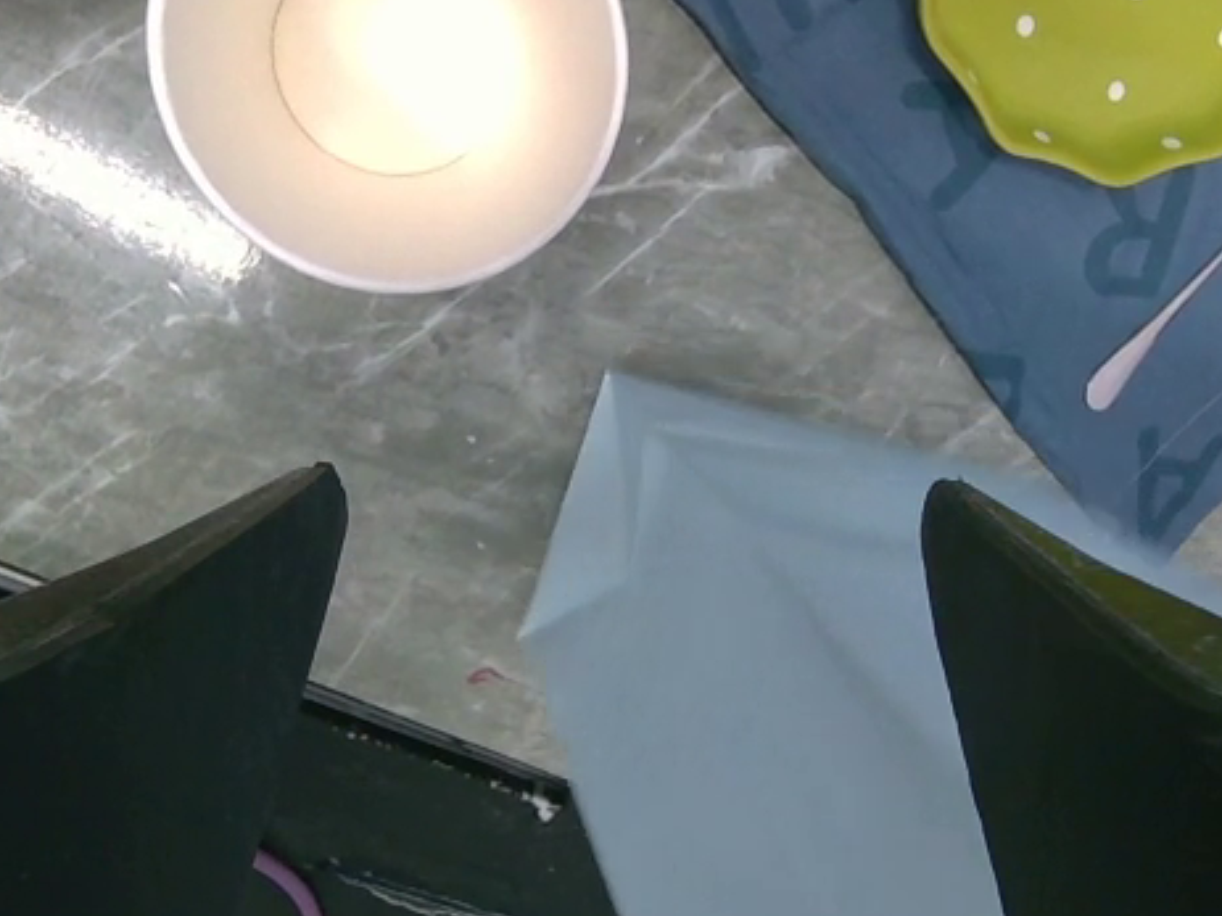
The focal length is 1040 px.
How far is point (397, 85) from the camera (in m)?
0.273
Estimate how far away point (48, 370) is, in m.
0.343
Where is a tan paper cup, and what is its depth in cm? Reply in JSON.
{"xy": [389, 27], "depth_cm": 26.8}
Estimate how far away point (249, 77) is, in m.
0.240
